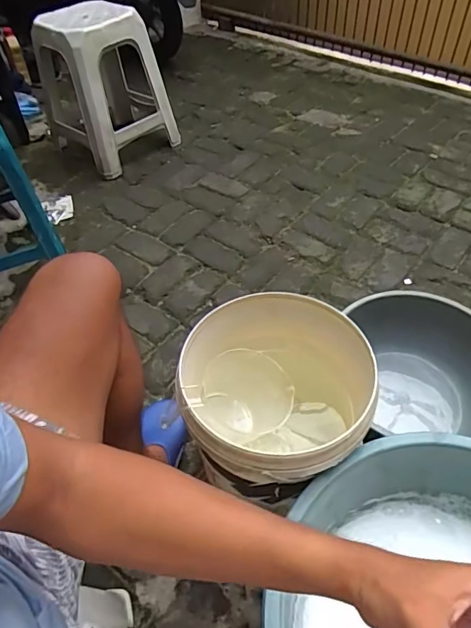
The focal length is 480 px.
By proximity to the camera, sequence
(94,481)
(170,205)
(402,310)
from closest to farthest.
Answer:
(94,481)
(402,310)
(170,205)

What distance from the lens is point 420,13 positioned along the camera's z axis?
2280 millimetres

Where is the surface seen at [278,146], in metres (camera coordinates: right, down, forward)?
(0.162, -0.639, 1.800)

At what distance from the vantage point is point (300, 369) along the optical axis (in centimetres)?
92.8

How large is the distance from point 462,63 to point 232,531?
2430 millimetres

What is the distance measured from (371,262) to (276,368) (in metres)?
0.744

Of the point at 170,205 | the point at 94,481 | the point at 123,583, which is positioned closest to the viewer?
the point at 94,481

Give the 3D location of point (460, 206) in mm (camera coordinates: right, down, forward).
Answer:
(731, -351, 1544)

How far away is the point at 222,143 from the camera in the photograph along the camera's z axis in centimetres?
184.8

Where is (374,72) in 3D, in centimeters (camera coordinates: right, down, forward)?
(69.1, -121.0, 235.3)

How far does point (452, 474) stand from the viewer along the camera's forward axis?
0.772 meters

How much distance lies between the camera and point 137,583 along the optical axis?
0.880 meters

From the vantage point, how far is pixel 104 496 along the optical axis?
377mm

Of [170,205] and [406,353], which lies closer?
[406,353]

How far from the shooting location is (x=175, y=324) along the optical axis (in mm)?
1251

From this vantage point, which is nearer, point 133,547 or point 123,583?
point 133,547

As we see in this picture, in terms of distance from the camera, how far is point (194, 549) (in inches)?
14.69

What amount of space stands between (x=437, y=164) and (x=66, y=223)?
1336mm

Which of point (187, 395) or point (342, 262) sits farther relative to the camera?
point (342, 262)

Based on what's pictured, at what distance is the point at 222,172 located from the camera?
172.2 cm

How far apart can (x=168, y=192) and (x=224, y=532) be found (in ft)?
4.654

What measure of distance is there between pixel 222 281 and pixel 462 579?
42.53 inches

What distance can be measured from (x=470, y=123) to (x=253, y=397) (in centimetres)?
178.7
